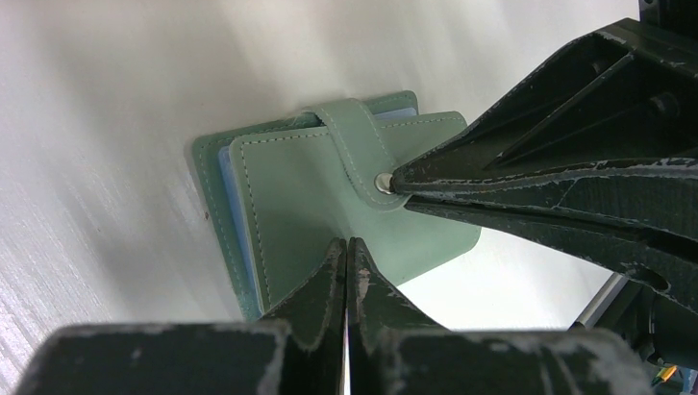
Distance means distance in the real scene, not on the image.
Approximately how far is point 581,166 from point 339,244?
0.238 ft

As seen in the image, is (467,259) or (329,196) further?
(467,259)

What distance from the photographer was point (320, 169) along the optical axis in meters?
0.146

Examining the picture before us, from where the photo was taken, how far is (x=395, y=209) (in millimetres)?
154

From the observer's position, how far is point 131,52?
133 mm

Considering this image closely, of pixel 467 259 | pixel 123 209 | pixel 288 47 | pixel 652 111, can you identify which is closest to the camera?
pixel 652 111

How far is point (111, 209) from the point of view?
130mm

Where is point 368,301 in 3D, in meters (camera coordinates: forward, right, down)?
(0.088, 0.004, 0.022)

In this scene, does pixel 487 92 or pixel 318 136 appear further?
pixel 487 92

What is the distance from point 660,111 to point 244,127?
0.421 feet

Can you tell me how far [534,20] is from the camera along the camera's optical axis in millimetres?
250

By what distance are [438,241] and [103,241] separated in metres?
0.125

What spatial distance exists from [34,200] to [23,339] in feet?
0.130

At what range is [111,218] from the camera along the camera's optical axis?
0.130m

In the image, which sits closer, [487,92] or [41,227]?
[41,227]

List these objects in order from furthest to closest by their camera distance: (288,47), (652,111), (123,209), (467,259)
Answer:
(467,259) → (288,47) → (123,209) → (652,111)

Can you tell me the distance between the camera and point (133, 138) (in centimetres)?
13.3

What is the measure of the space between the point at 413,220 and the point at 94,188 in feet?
0.370

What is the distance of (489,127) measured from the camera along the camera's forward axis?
141 millimetres

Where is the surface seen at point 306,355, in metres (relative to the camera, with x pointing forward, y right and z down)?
(0.041, -0.004, 0.015)

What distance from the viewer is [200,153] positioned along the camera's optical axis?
143 millimetres

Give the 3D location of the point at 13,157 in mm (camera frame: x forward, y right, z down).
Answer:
(117, -95, -11)
